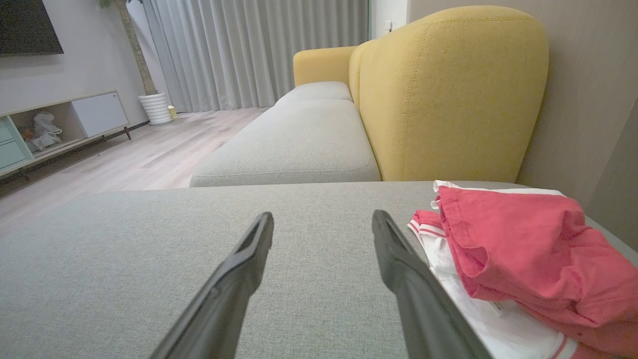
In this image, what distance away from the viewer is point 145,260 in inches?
12.83

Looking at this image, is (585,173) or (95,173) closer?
(585,173)

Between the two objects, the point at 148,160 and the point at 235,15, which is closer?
the point at 148,160

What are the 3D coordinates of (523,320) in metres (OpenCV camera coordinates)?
(0.181, 0.107, 0.211)

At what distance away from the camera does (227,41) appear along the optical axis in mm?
3360

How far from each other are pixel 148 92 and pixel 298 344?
3.865 meters

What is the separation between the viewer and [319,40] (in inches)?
130.13

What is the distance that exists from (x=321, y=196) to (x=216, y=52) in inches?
154.07

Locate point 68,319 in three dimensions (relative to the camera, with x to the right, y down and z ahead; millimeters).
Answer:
(-280, 134, 259)

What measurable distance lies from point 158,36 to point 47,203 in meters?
3.057

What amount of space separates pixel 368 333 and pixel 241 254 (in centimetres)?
18.8

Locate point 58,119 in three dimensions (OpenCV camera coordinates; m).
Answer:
(-2.279, -0.696, 2.031)

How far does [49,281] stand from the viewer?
309 mm

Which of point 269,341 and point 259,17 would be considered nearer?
point 269,341

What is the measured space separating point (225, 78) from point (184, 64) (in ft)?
1.995

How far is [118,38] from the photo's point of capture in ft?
8.964

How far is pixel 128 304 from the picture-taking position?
27.0 cm

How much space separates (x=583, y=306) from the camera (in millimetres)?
180

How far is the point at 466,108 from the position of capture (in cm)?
50.7

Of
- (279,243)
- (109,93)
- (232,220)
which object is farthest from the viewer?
(109,93)

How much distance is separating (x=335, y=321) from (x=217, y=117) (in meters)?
3.546

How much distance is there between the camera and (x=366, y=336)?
22.2 cm

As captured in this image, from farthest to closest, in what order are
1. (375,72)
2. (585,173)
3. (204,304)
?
(375,72), (585,173), (204,304)
